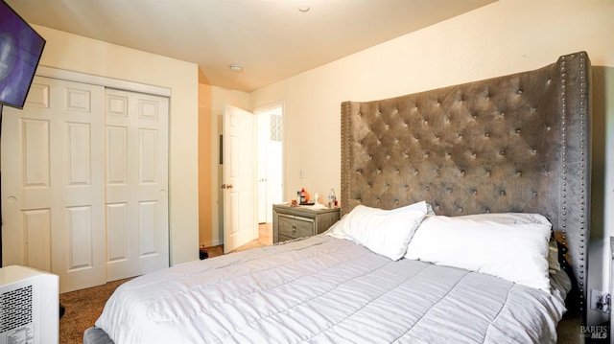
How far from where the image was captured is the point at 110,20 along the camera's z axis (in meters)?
2.37

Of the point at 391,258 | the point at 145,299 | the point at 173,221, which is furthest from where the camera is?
the point at 173,221

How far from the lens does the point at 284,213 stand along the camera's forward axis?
3.06 metres

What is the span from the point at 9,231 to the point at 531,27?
4427 millimetres

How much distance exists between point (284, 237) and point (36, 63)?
2.51 m

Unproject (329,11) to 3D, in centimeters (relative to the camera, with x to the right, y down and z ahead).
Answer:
(18, -127, 218)

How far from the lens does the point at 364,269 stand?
1.55 meters

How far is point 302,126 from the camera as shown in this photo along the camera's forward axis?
11.7 ft

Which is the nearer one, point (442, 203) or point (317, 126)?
point (442, 203)

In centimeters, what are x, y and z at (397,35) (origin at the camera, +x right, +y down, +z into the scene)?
(84, -127, 256)

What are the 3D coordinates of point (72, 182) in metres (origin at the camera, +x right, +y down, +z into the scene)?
(-2.30, 0.10, 2.70)

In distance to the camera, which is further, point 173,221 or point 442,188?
point 173,221

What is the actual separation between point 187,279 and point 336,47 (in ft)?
8.16

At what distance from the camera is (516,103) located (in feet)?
6.04

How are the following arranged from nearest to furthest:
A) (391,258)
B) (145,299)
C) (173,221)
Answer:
1. (145,299)
2. (391,258)
3. (173,221)

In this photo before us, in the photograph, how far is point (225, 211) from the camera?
12.4 feet

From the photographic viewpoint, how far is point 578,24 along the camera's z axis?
1733 mm

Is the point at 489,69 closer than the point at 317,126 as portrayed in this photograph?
Yes

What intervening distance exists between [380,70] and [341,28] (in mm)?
591

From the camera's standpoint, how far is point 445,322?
0.99 meters

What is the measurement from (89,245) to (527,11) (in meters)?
4.25

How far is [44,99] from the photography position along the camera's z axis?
2541 mm

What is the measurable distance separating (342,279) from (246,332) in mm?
613
